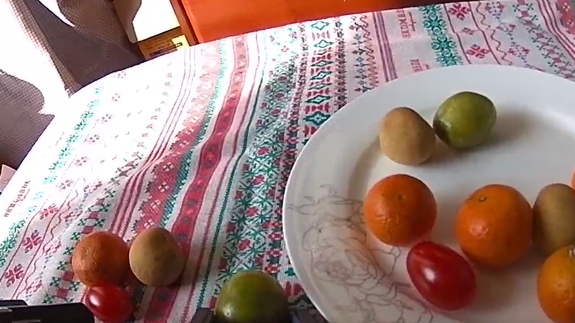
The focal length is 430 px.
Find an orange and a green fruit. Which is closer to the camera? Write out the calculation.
Orange: at (398, 208), depth ~ 16.2 cm
Green fruit: at (463, 122), depth ~ 18.9 cm
Compare the depths: 16.2 < 18.9
Closer to the camera: orange
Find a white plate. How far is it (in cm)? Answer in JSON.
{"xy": [553, 122], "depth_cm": 19.2}
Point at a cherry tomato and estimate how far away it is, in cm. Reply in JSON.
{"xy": [440, 273], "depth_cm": 14.4}
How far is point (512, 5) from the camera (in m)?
0.274
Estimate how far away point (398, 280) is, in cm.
16.5
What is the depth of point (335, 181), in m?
0.208
